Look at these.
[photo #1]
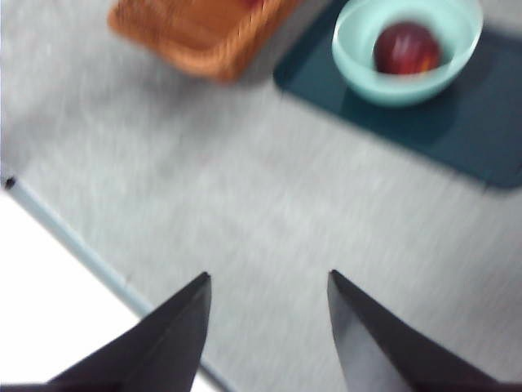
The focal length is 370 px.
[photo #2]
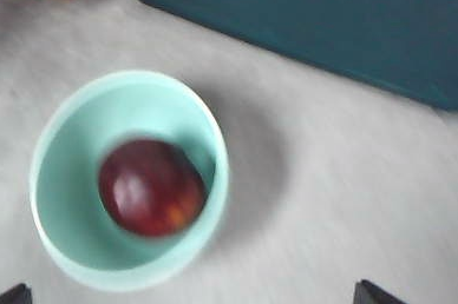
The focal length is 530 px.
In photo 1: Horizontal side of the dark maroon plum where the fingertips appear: left
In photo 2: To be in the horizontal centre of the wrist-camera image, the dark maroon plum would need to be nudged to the right.
